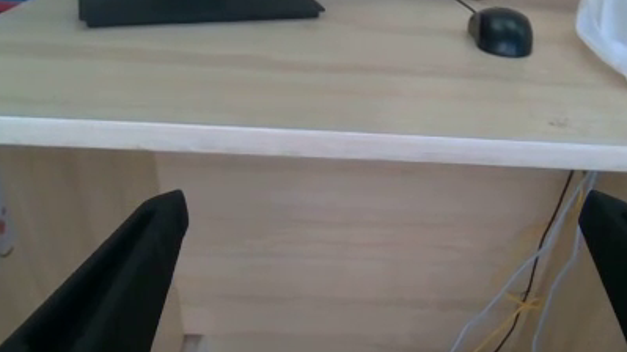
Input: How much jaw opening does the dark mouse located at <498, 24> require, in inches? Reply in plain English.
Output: From the image, the width of the dark mouse located at <498, 24> is estimated at 2.1 in.
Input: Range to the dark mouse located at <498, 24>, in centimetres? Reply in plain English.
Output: From the viewpoint of this photo, the dark mouse located at <498, 24> is 45.3 cm away.
